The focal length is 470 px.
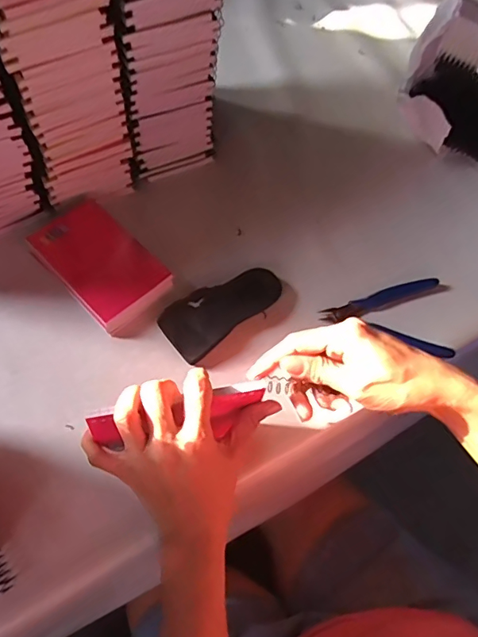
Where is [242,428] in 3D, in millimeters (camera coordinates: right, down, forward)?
(2, 84, 349)

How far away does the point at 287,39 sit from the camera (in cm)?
67.1

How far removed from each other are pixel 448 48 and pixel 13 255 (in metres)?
0.560

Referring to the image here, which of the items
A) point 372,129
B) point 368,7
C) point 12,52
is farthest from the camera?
point 368,7

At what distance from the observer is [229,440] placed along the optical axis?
0.339 m

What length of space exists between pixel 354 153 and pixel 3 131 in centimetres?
37.8

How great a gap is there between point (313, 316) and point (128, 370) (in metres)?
0.185

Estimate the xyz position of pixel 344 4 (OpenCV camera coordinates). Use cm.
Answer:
(14.4, -43.8, 71.5)

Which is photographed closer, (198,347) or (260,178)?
(198,347)

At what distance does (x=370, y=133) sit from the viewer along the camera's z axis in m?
0.591

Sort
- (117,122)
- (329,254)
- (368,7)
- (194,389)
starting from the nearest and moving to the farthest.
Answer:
(194,389)
(117,122)
(329,254)
(368,7)

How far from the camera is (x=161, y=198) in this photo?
20.45 inches

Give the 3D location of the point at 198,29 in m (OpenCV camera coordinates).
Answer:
(-0.037, -0.251, 0.431)

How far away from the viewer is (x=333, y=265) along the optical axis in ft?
1.651

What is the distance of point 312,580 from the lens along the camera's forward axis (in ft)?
1.668

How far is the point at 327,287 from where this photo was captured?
0.487 meters

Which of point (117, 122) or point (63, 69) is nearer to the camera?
point (63, 69)

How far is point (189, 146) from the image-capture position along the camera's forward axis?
527 mm

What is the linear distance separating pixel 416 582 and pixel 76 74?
578 millimetres

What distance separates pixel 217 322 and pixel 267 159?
0.718ft

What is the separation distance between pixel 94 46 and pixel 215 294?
0.747 feet

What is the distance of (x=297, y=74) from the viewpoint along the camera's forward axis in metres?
0.643
